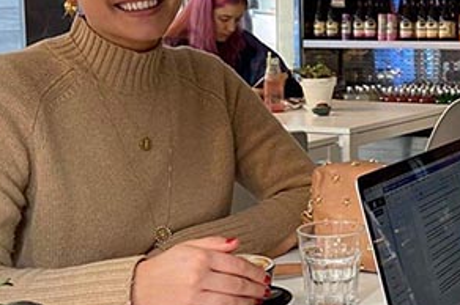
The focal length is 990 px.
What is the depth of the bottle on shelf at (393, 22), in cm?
517.2
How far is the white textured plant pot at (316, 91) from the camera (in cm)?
391.6
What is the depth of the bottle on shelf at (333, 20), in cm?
534.0
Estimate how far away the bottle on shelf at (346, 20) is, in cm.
529.7
